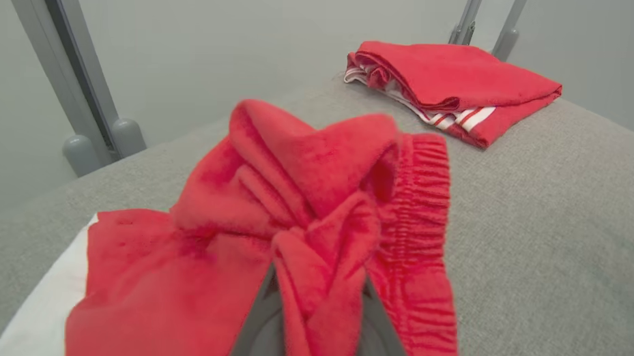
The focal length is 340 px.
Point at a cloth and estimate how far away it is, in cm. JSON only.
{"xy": [470, 94], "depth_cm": 30.4}
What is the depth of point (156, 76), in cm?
48.8
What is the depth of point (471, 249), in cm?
20.9
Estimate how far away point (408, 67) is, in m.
0.335
